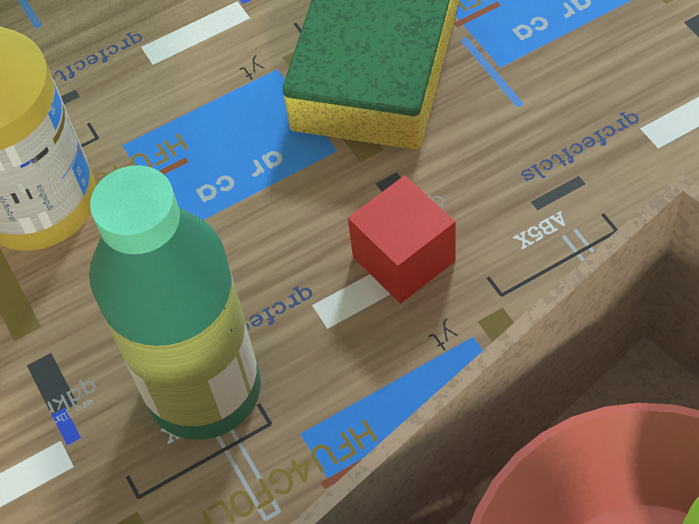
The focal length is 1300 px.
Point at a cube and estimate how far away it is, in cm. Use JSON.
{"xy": [403, 238], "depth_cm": 58.8}
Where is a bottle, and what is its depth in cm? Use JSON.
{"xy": [171, 306], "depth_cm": 48.7}
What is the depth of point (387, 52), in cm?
64.5
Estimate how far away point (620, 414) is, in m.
0.47
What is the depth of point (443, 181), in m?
0.65
